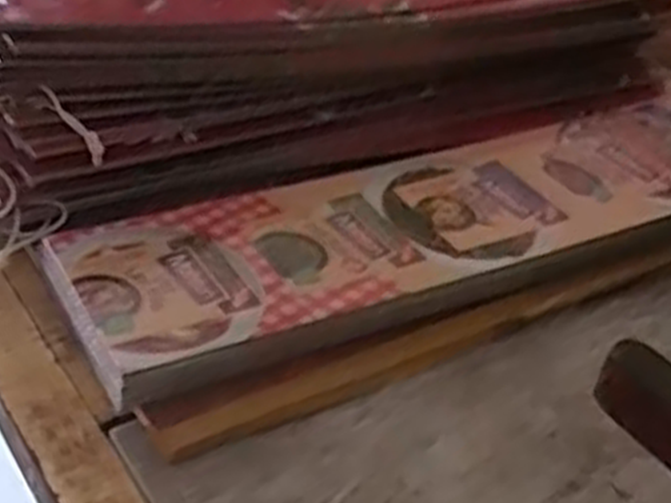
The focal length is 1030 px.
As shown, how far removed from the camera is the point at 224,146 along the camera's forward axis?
0.672 meters

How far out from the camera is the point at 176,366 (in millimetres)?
519

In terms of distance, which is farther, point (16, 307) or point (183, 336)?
point (16, 307)

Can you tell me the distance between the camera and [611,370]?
1.601 ft

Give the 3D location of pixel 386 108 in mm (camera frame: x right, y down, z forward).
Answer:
(36, -101, 729)

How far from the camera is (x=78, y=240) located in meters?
0.591

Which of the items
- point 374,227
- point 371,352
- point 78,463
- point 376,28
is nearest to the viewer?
point 78,463

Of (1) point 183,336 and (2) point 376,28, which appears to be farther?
(2) point 376,28

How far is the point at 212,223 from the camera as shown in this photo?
617 mm

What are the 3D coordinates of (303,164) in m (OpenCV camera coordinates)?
(-0.022, -0.060, 0.706)

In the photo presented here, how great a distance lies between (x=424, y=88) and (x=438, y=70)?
18 mm

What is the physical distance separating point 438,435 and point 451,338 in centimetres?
7.3

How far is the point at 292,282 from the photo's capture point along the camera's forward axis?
580mm

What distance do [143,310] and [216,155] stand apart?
158mm

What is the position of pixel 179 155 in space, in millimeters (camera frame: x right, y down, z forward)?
(-100, -61, 657)

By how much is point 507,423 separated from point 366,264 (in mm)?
120

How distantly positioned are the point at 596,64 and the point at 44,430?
0.517m

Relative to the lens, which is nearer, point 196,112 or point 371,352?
point 371,352

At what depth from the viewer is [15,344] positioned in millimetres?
571

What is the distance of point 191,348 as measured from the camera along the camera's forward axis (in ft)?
1.720

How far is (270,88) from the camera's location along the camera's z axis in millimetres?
678

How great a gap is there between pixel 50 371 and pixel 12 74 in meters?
0.170

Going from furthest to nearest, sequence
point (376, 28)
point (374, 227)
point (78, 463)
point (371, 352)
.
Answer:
point (376, 28)
point (374, 227)
point (371, 352)
point (78, 463)
